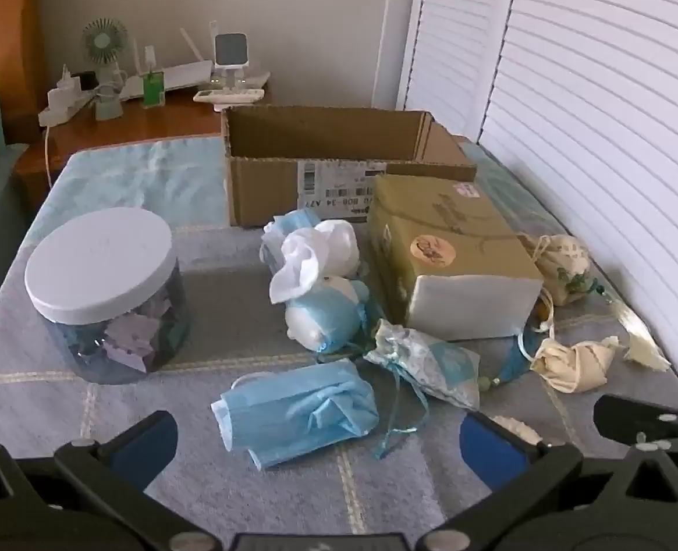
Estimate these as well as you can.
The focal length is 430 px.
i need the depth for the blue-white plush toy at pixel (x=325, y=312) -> The camera is 25.3 cm from the blue-white plush toy at pixel (x=325, y=312).
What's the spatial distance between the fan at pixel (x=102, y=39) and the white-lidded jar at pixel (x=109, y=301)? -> Around 72.3 cm, point to point.
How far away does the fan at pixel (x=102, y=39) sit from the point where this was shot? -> It's roughly 64.6 cm from the lens.
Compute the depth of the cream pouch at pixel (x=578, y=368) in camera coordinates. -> It's roughly 25.2 cm from the lens.
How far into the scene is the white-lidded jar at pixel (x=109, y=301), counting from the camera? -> That's 20.2 cm.
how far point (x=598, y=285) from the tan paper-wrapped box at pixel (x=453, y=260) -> About 16.9 cm apart.
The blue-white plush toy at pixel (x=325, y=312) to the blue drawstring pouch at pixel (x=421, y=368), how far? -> I'd say 6.5 cm.
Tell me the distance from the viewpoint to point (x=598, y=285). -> Close to 33.2 cm.
